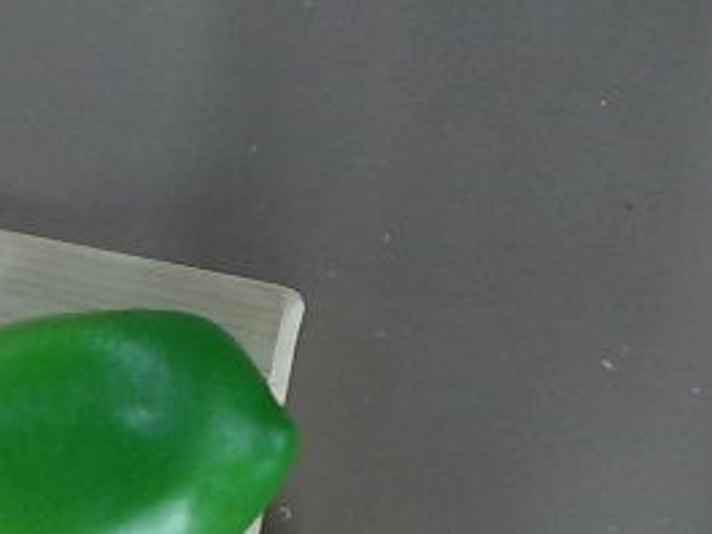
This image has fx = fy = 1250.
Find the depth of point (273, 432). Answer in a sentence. It's 0.223 m away.
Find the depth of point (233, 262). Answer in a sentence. It's 0.276 m away.
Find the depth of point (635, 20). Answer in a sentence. It's 0.269 m away.
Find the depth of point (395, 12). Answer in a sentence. It's 0.276 m away.
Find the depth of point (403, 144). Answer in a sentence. It's 0.273 m away.
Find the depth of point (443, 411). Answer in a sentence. It's 0.268 m away.
